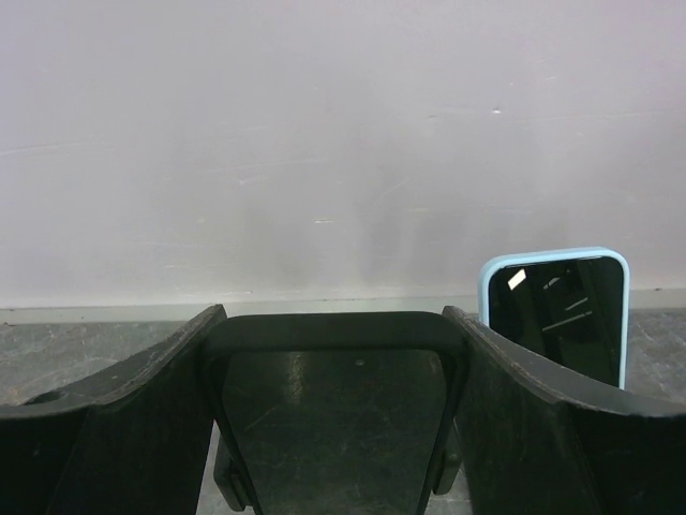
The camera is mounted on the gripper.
> How far is the surface at column 507, row 290 from me, looking through this camera? Round it.
22 centimetres
> How far is the surface at column 408, row 76 from me, looking through this camera? Round it.
27 centimetres
> How far is the surface at column 276, row 289 from me, looking through this camera? Round it.
45 centimetres
> How far is the surface at column 521, row 203 from me, looking through this camera? Round it.
34 centimetres
> How far is the surface at column 33, row 292 from me, looking through this camera? Round it.
48 centimetres
> How far is the surface at column 619, row 262 from me, looking through this camera? Round it.
21 centimetres
> For the log: distance between the surface at column 276, row 289 and the surface at column 408, row 76? Round it.
26 centimetres
